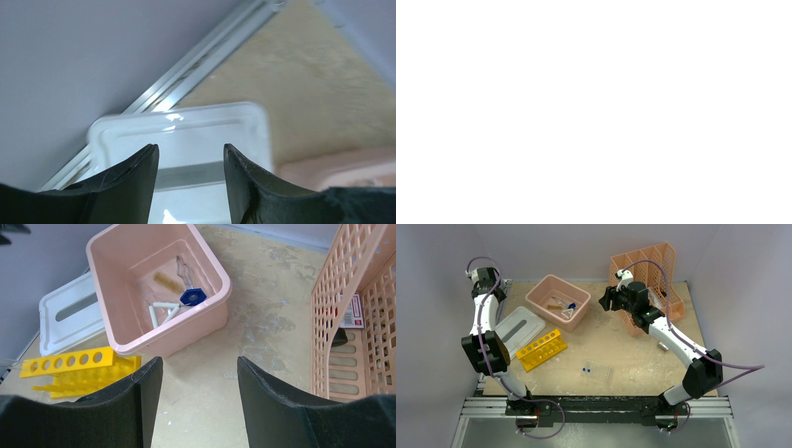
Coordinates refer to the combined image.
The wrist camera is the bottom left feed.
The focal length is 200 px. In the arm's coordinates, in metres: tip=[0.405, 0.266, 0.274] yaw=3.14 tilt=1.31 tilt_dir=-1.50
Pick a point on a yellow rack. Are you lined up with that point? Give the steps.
Yellow rack: at (77, 368)
Spot straight below the gripper: (237, 399)
Error right in the picture ~ -0.292 m
Error up in the picture ~ 0.057 m
Picture right, in the arm's axes = (cos(yaw), sin(yaw)) = (cos(3.14), sin(3.14)) = (-1.000, 0.002)
Picture up, in the arm's axes = (-sin(yaw), cos(yaw)) = (-0.002, -1.000)
Move = error right * picture right + error up * picture up = -0.292 * (-1.000, 0.002) + 0.057 * (-0.002, -1.000) = (0.292, -0.058) m
Target = tip + move = (0.405, 0.266) + (0.292, -0.058) = (0.697, 0.208) m
Distance to move = sqrt(0.292**2 + (-0.058)**2) = 0.298 m
Lined up (within 0.02 m)? 0.298 >= 0.02, so no
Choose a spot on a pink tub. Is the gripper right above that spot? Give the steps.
Pink tub: at (99, 289)
Spot straight below the gripper: (237, 399)
Error right in the picture ~ -0.217 m
Error up in the picture ~ 0.183 m
Picture right, in the arm's axes = (cos(yaw), sin(yaw)) = (cos(3.14), sin(3.14)) = (-1.000, 0.002)
Picture up, in the arm's axes = (-sin(yaw), cos(yaw)) = (-0.002, -1.000)
Move = error right * picture right + error up * picture up = -0.217 * (-1.000, 0.002) + 0.183 * (-0.002, -1.000) = (0.217, -0.183) m
Target = tip + move = (0.405, 0.266) + (0.217, -0.183) = (0.622, 0.083) m
Distance to move = sqrt(0.217**2 + (-0.183)**2) = 0.284 m
Lined up (within 0.02 m)? 0.284 >= 0.02, so no
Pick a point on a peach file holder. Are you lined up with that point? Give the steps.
Peach file holder: at (355, 270)
Spot straight below the gripper: (237, 399)
Error right in the picture ~ 0.153 m
Error up in the picture ~ 0.105 m
Picture right, in the arm's axes = (cos(yaw), sin(yaw)) = (cos(3.14), sin(3.14)) = (-1.000, 0.002)
Picture up, in the arm's axes = (-sin(yaw), cos(yaw)) = (-0.002, -1.000)
Move = error right * picture right + error up * picture up = 0.153 * (-1.000, 0.002) + 0.105 * (-0.002, -1.000) = (-0.153, -0.105) m
Target = tip + move = (0.405, 0.266) + (-0.153, -0.105) = (0.252, 0.161) m
Distance to move = sqrt((-0.153)**2 + (-0.105)**2) = 0.186 m
Lined up (within 0.02 m)? 0.186 >= 0.02, so no
